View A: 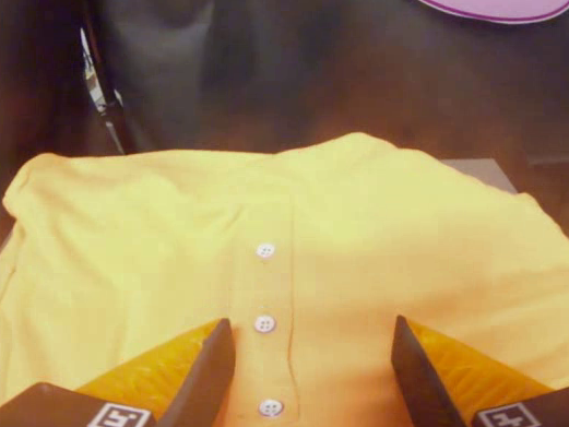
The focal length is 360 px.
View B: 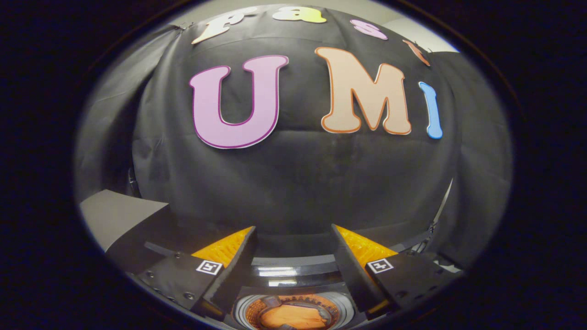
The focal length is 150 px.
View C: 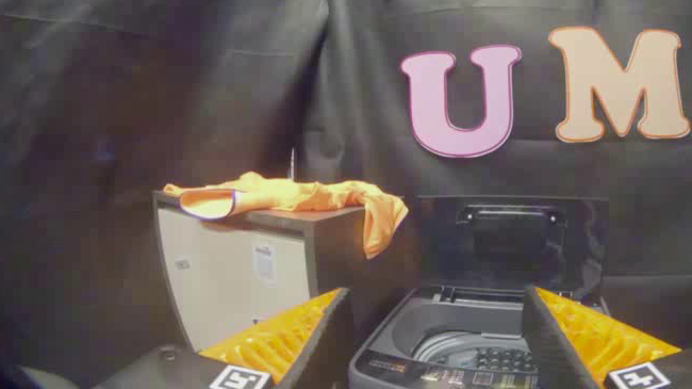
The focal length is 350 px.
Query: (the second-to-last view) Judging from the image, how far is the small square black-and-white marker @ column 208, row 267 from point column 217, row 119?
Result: It's about 40.3 cm.
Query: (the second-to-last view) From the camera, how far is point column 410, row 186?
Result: That's 42.9 cm.
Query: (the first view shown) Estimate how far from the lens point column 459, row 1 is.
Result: Looks like 32.5 cm.
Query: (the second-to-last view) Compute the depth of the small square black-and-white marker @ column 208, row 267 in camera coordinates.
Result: The small square black-and-white marker @ column 208, row 267 sits about 5.8 cm away.
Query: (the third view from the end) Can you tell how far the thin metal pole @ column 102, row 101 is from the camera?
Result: It's 41.1 cm away.
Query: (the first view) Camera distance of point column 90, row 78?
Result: Close to 38.6 cm.
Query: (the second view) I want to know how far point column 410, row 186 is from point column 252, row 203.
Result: Close to 54.5 cm.
